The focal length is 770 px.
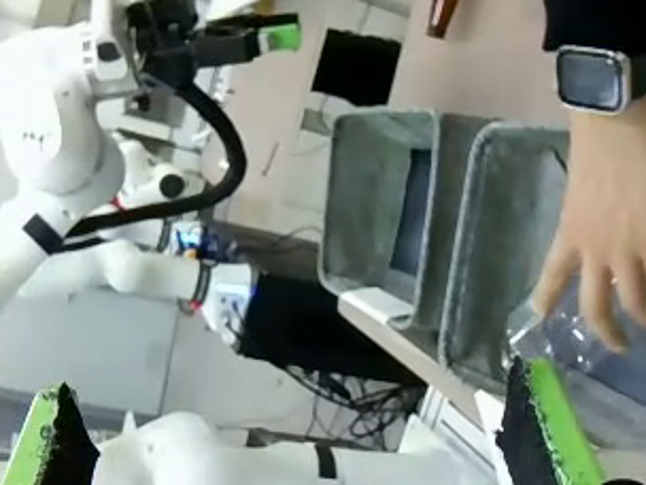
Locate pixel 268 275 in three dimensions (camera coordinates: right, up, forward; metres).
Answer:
(-0.136, -0.084, 1.967)

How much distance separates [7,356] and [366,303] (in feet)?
18.779

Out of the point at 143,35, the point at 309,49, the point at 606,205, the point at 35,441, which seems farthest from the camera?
the point at 309,49

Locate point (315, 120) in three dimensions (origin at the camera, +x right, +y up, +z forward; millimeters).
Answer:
(-18, 325, 2055)

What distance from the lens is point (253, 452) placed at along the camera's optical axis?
93.8 centimetres

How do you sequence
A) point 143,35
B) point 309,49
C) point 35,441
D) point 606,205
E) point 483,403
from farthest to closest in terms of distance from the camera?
1. point 309,49
2. point 143,35
3. point 483,403
4. point 606,205
5. point 35,441

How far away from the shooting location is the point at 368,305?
0.854 meters

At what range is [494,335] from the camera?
0.682 m

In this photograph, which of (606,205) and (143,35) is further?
(143,35)

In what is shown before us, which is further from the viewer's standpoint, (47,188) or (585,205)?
(47,188)

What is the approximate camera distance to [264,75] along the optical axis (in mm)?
2376

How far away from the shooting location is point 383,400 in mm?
2383

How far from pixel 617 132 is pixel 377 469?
2.215ft

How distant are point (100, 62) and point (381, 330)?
435mm

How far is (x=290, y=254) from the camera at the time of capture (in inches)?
88.35

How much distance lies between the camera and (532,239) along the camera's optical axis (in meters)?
0.683

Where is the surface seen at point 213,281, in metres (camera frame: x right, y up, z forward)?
(-0.297, -0.108, 2.101)

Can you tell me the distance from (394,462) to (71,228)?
51.3cm

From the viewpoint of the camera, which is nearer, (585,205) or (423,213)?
(585,205)

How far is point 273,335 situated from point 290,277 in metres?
0.152

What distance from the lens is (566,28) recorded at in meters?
0.403

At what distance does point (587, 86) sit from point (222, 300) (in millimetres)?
1707

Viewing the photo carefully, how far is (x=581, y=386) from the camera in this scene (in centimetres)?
60.7
